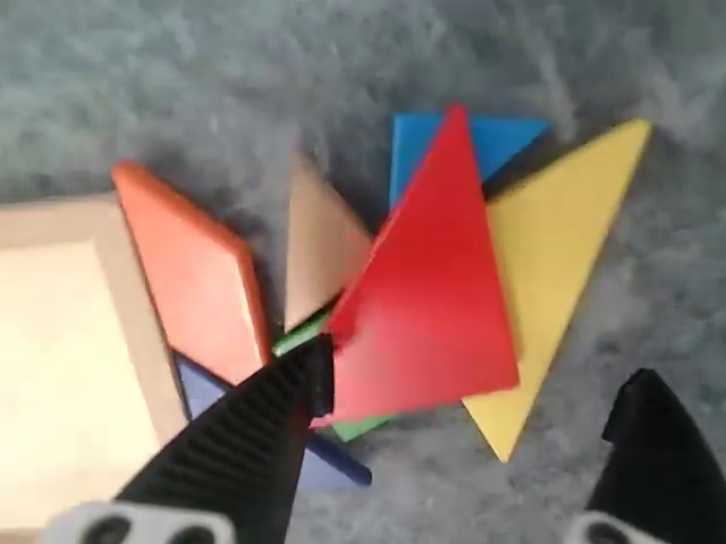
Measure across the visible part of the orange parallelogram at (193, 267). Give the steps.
Real span: about 2.9 cm
Endpoints: (148, 283), (249, 249)
Span in the image = sqrt((249 - 148)^2 + (283 - 249)^2) = 107 px
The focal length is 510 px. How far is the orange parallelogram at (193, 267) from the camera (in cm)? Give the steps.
Depth = focal length * real span / span in the image = 510 * 2.9 / 107 = 13.8 cm
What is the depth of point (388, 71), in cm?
11.8
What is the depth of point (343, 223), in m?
0.127
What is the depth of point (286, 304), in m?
0.140
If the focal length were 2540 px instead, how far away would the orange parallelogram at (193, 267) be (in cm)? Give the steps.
Depth = focal length * real span / span in the image = 2540 * 2.9 / 107 = 68.8 cm
